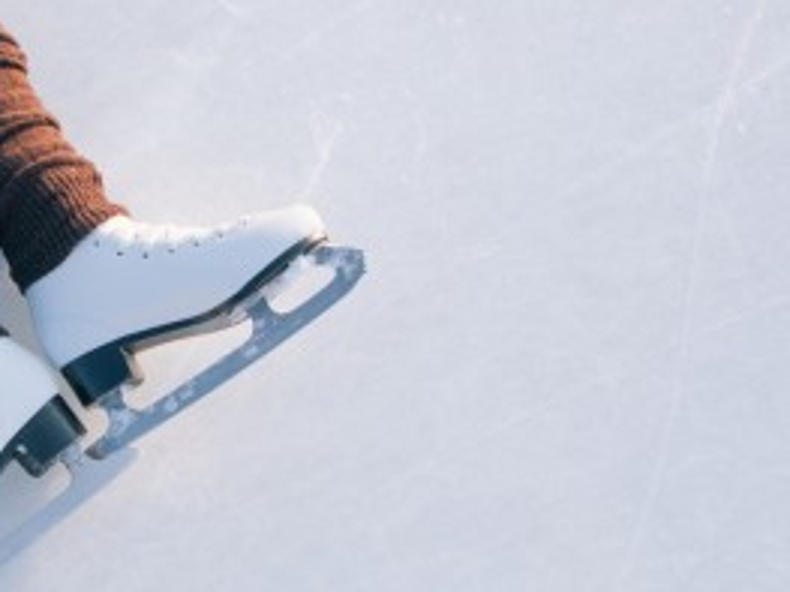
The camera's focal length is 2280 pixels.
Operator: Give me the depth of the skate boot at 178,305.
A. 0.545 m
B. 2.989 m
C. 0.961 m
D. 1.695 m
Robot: D
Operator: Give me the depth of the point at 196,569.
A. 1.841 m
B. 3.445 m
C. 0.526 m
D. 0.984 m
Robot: A
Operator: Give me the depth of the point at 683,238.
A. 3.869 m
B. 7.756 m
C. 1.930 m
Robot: C
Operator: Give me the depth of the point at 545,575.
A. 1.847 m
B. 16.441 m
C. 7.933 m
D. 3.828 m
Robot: A
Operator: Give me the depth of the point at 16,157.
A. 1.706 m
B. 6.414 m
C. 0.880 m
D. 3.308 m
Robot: A
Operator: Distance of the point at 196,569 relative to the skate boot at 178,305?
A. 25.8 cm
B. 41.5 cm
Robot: A
